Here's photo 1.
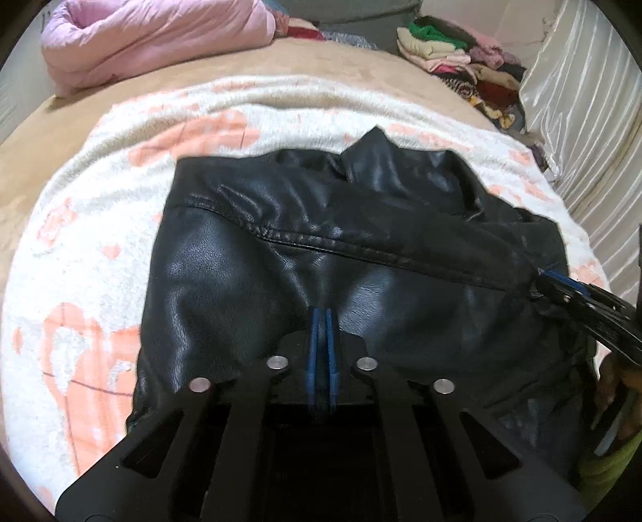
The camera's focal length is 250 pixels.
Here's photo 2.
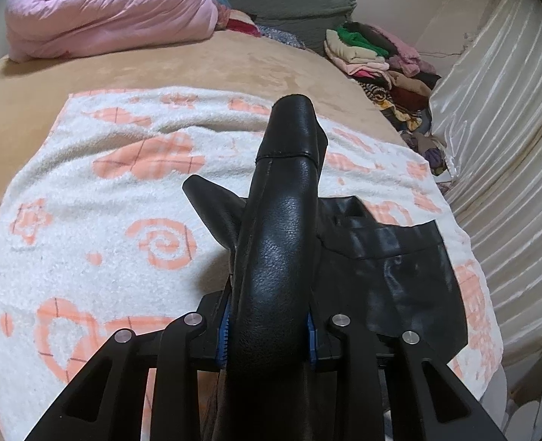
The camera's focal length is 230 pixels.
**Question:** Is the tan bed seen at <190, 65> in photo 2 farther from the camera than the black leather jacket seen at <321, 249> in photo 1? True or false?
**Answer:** true

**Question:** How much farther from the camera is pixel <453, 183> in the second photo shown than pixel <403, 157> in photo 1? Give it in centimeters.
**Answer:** 108.4

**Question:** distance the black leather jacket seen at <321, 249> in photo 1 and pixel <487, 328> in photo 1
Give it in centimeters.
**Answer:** 12.5

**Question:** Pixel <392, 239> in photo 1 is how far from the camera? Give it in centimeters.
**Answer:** 13.6

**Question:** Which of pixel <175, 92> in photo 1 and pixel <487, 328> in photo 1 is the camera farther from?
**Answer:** pixel <175, 92> in photo 1

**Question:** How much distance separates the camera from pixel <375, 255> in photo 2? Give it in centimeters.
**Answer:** 27.4

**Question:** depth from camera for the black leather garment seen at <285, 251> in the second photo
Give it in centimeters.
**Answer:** 9.3

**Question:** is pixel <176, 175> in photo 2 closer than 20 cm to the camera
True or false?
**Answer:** false

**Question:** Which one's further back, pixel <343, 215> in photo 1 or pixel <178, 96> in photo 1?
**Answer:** pixel <178, 96> in photo 1

